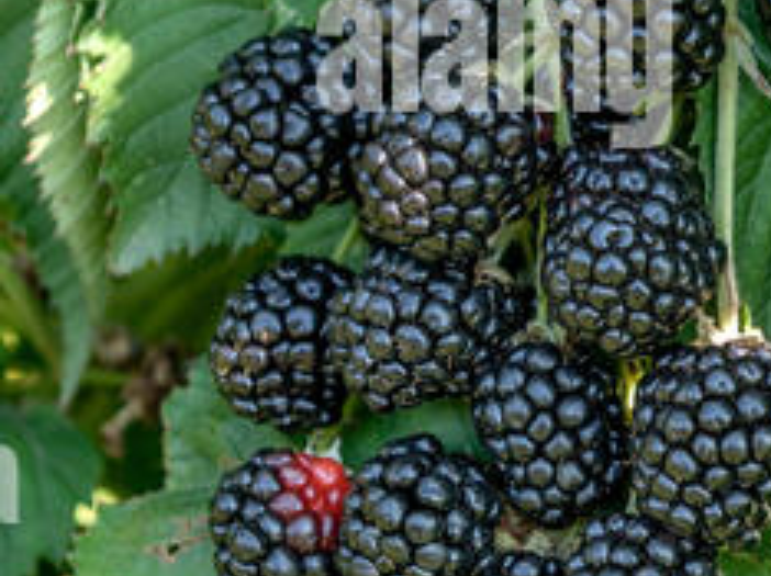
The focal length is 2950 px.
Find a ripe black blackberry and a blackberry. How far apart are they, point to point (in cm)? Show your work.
Ripe black blackberry: pixel (723, 439), depth ≈ 31.4 cm
Blackberry: pixel (627, 248), depth ≈ 31.6 cm
Difference in the image plane ≈ 2.3 cm
Depth difference = 31.6 − 31.4 = 0.2 cm
Total distance = √(difference in the image plane² + depth difference²) = √(2.3² + 0.2²) = 2.3 cm
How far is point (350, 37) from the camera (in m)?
0.344
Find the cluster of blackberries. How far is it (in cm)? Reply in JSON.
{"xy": [449, 182], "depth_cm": 32.4}
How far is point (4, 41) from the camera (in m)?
0.414
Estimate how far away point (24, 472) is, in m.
0.433
